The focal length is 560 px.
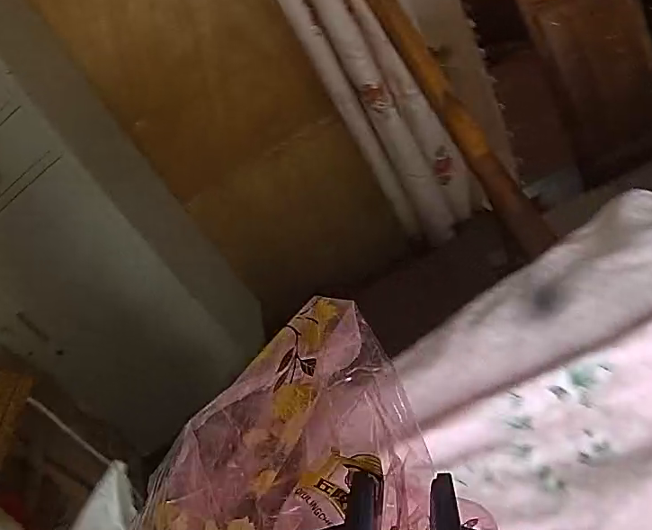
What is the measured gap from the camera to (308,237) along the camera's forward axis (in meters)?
1.75

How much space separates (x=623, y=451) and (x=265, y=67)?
142.1 centimetres

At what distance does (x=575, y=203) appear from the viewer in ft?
2.45

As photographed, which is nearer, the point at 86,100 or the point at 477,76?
the point at 86,100

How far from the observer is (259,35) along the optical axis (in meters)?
1.40

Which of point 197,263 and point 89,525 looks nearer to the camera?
point 89,525

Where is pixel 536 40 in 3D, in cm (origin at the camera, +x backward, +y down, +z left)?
(-67.5, -31.5, -27.1)

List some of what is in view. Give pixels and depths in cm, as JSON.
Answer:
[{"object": "wooden chair", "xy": [474, 36], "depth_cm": 151.1}, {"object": "paper towel", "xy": [103, 504], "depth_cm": 29.8}]

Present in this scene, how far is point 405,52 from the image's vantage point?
0.60 metres

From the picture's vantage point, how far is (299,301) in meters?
1.86

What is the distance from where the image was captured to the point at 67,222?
114.2 centimetres

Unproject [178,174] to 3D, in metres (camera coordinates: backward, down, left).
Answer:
(-1.551, -0.268, 0.426)

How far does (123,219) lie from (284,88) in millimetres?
595

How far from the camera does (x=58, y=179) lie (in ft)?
3.56

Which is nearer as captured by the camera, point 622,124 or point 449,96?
point 449,96

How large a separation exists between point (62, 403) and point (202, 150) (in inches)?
30.77

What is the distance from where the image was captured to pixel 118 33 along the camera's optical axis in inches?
51.43

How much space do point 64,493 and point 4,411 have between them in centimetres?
25.2
